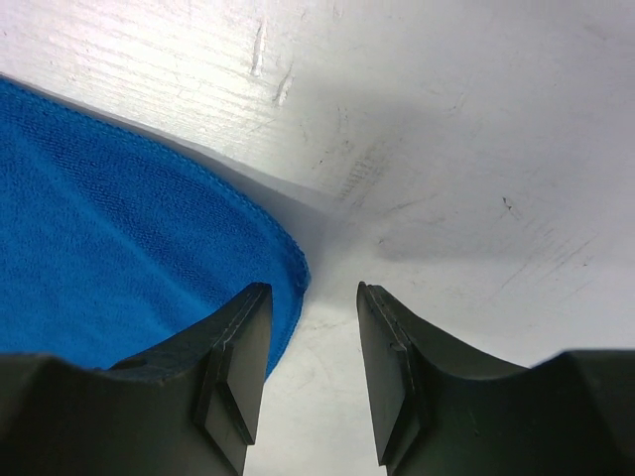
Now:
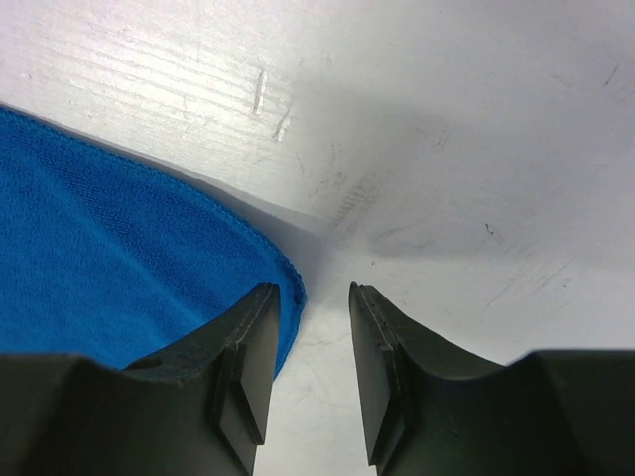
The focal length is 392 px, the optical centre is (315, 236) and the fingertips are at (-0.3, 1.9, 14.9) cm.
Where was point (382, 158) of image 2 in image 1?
[393, 124]
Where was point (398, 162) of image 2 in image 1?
[410, 128]
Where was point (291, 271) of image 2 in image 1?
[293, 248]
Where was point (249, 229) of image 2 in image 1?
[248, 203]
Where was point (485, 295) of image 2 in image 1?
[500, 275]
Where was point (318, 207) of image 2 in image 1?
[323, 180]
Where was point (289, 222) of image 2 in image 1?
[291, 196]
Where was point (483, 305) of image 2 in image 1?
[498, 287]
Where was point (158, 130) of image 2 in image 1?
[148, 94]
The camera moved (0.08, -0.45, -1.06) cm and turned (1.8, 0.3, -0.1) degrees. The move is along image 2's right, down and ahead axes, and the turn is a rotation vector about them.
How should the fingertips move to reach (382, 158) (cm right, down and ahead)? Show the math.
In image 1: (393, 124)
Lens distortion: small
Without the rotation = (393, 124) rotated by (-1.8, -0.3, 0.1) degrees = (390, 137)
Disparity in y = 137 - 158 = -21 px
Pixels from centre = 137 - 236 = -99 px
Depth = (focal length * move down - pixels from centre * move ahead) / disparity = (392 * (-0.45) - (-99) * (-1.06)) / (-21) = (-176.4 - 104.94) / (-21) = -281.34 / (-21) = 13.4 cm
Right of the camera = (x - centre x) * depth / focal length = (382 - 315) * 13.4 / 392 = 2.3 cm
Down from the camera = (y - centre y) * depth / focal length = (158 - 236) * 13.4 / 392 = -2.7 cm
From the fingertips = (right, down, depth) - fingertips = (2.3, -2.7, 13.4) - (-0.3, 1.9, 14.9) = (2.6, -4.6, -1.5) cm
If I closed now, would that point be between the fingertips? no
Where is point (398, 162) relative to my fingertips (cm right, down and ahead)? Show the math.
In image 1: (410, 128)
Lens distortion: small
Without the rotation = (410, 128) rotated by (-1.8, -0.3, 0.1) degrees = (407, 141)
Disparity in y = 141 - 162 = -21 px
Pixels from centre = 141 - 236 = -95 px
Depth = (focal length * move down - pixels from centre * move ahead) / disparity = (392 * (-0.45) - (-95) * (-1.06)) / (-21) = (-176.4 - 100.7) / (-21) = -277.1 / (-21) = 13.2 cm
Right of the camera = (x - centre x) * depth / focal length = (398 - 315) * 13.2 / 392 = 2.8 cm
Down from the camera = (y - centre y) * depth / focal length = (162 - 236) * 13.2 / 392 = -2.5 cm
From the fingertips = (right, down, depth) - fingertips = (2.8, -2.5, 13.2) - (-0.3, 1.9, 14.9) = (3.1, -4.4, -1.7) cm
If I closed now, would that point be between the fingertips? no
